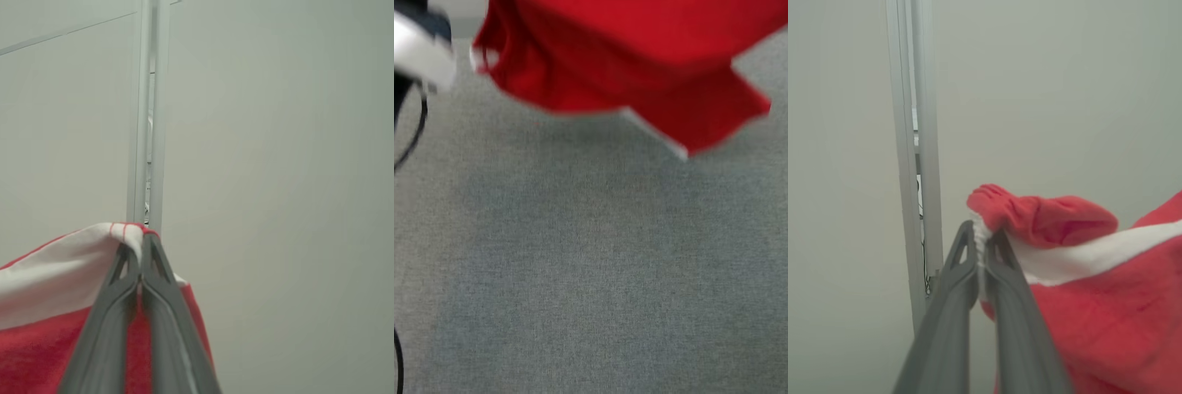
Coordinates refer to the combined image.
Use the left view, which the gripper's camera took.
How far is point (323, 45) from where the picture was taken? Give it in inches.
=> ~20.4 inches
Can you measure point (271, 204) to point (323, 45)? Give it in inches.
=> ~11.0 inches
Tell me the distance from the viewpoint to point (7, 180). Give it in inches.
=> ~26.0 inches
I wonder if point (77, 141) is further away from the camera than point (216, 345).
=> yes
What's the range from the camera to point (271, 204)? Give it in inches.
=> ~20.2 inches
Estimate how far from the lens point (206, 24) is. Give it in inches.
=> ~22.5 inches
